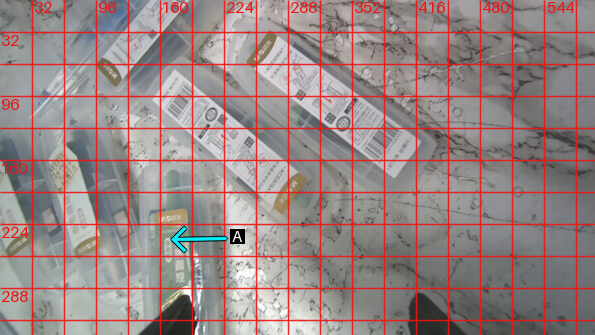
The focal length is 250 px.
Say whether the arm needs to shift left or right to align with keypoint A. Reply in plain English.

Looks like left.

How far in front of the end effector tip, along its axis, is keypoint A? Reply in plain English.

Keypoint A is 5.5cm ahead.

